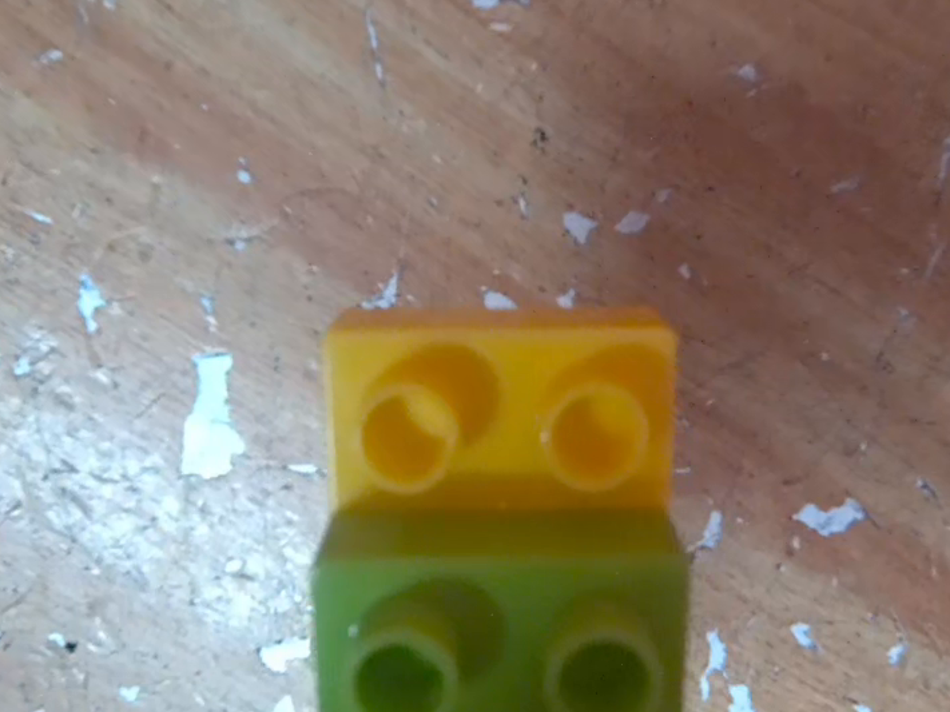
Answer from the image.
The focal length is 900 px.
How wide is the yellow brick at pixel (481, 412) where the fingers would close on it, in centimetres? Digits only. 1.6
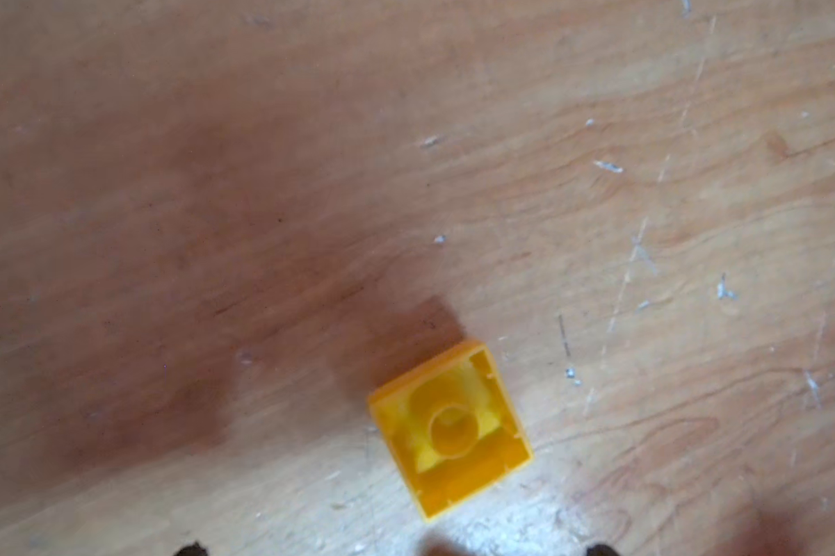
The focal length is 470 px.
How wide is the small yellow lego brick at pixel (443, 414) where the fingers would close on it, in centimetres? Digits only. 3.2
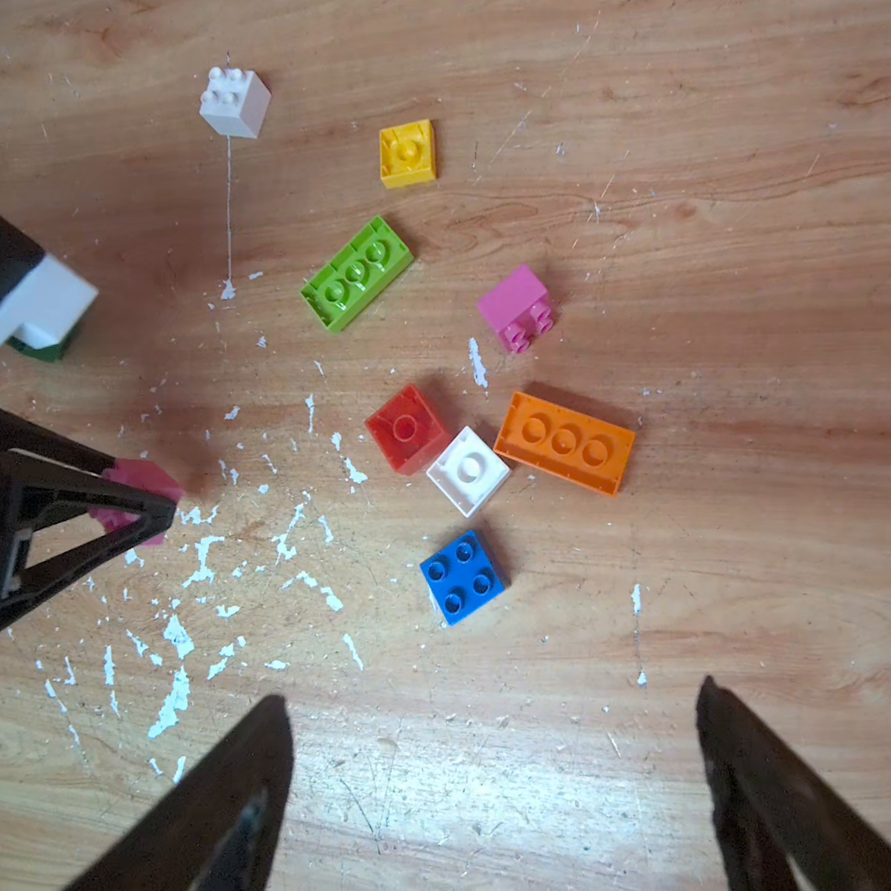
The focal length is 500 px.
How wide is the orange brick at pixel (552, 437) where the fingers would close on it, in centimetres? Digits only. 3.1
